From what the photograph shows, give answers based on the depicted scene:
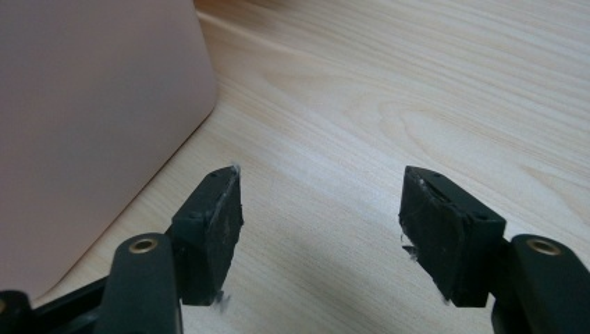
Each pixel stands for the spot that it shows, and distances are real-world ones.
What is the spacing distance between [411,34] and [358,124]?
0.089 metres

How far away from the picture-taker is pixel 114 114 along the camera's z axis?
0.385ft

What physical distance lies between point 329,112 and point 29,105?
13.4cm

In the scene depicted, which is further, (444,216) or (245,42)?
(245,42)

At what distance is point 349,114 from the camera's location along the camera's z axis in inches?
6.98

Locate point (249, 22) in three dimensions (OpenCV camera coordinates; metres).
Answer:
(-0.032, -0.103, 0.216)

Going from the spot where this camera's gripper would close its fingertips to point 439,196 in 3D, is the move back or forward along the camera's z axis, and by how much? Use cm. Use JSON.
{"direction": "back", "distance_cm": 3.2}

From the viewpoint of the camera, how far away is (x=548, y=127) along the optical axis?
17.2cm

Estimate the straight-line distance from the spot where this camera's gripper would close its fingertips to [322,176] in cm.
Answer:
4.7

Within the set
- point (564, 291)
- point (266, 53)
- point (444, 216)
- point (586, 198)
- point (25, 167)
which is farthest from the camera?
point (266, 53)

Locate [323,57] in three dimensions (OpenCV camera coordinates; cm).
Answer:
(1.9, -7.2, 19.9)

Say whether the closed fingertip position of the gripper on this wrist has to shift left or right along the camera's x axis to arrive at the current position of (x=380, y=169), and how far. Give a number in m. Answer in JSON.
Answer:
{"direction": "right", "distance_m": 0.037}

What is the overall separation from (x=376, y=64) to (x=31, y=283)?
20.8 centimetres

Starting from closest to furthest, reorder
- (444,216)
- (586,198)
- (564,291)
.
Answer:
(564,291), (444,216), (586,198)

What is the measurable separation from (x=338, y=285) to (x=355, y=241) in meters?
0.022

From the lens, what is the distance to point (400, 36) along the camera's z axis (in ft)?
0.684

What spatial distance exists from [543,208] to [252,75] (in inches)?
6.90

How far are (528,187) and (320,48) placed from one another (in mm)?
146

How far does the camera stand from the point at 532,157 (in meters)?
0.163

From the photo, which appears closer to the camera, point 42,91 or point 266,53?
point 42,91

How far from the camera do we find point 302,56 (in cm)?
20.0

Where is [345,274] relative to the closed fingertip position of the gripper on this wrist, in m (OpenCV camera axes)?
(0.014, 0.042, 0.023)

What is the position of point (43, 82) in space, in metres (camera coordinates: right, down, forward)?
(-0.075, -0.025, 0.089)

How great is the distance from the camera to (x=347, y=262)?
13.8 centimetres

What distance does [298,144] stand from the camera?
0.168 m

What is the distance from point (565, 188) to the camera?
0.155m
